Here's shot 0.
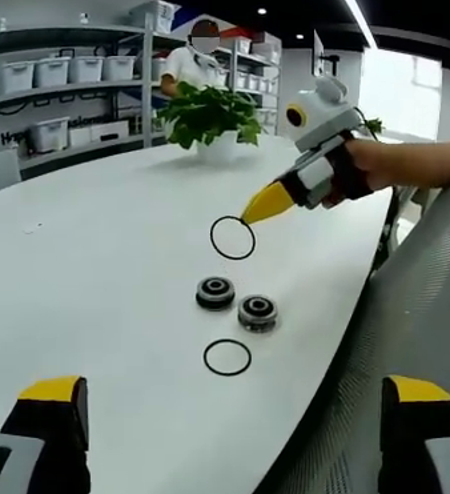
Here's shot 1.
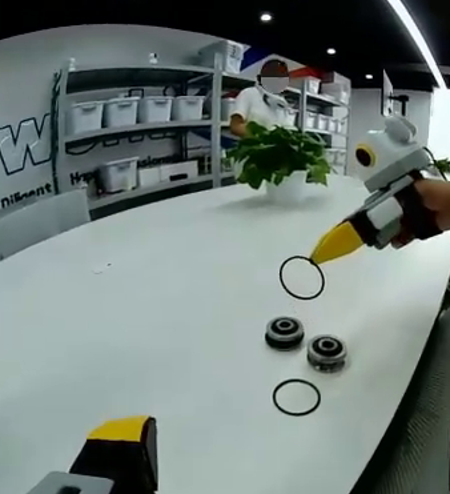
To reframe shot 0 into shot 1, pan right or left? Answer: left
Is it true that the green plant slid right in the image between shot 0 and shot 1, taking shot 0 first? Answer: yes
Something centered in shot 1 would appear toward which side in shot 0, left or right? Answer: left
